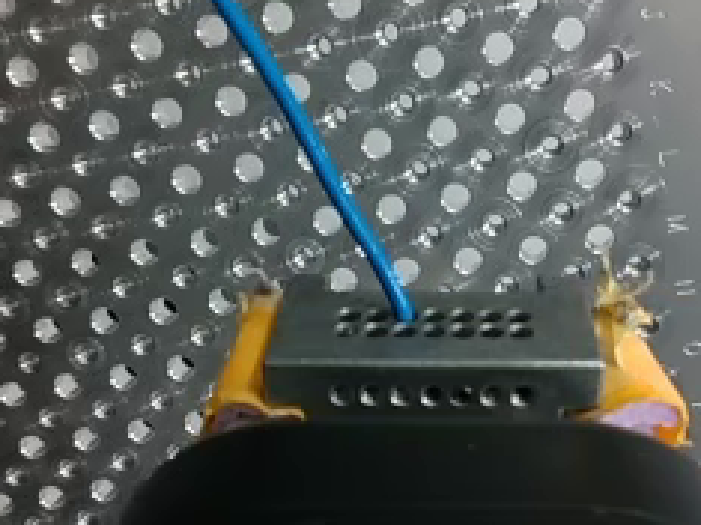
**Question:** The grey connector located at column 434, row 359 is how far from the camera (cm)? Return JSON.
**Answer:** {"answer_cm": 11.0}

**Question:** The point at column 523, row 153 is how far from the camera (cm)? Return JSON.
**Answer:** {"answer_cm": 27.6}

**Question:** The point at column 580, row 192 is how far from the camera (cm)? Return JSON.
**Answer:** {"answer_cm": 28.2}

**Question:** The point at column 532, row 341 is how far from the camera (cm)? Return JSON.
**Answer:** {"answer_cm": 11.3}

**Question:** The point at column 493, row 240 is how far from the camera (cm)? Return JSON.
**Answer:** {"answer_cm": 28.8}

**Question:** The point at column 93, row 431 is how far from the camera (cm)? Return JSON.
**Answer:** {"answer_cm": 31.5}

